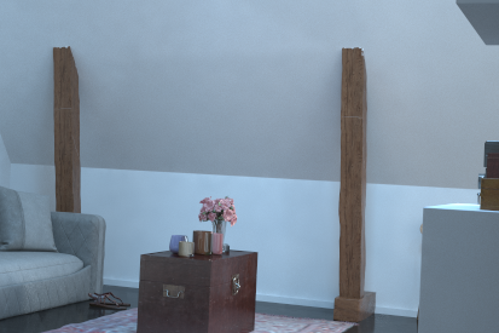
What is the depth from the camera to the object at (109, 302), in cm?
742.8
